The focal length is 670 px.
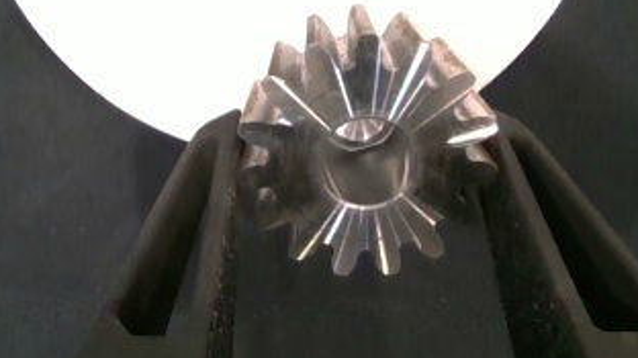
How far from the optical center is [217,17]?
0.149 meters

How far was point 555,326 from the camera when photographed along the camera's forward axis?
8.5cm

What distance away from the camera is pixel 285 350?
7.30 inches

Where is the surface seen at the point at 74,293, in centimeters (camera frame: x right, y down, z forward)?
(-6.8, 3.2, 18.3)

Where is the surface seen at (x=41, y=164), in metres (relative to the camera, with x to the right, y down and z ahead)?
(-0.072, -0.004, 0.170)

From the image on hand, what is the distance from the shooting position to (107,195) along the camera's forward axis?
0.565 feet

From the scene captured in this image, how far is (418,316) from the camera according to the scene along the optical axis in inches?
7.05

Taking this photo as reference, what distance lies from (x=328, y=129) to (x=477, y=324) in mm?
93

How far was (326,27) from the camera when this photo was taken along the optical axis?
12.1 cm

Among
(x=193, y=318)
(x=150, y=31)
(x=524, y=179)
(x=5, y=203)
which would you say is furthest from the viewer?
(x=5, y=203)

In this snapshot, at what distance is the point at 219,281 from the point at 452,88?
0.050 meters

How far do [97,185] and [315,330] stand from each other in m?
0.070

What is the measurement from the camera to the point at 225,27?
0.492ft

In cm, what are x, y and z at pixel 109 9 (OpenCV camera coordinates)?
(-4.8, -3.9, 15.0)

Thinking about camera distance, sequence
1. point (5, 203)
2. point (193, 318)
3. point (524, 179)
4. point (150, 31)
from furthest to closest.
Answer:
point (5, 203) > point (150, 31) > point (524, 179) > point (193, 318)

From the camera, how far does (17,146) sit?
0.169m

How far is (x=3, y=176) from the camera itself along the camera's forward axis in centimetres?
17.2

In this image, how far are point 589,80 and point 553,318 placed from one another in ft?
0.282

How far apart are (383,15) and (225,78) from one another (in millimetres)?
39

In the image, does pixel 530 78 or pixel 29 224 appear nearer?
pixel 530 78

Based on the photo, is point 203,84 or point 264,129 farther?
point 203,84

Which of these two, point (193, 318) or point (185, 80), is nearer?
point (193, 318)
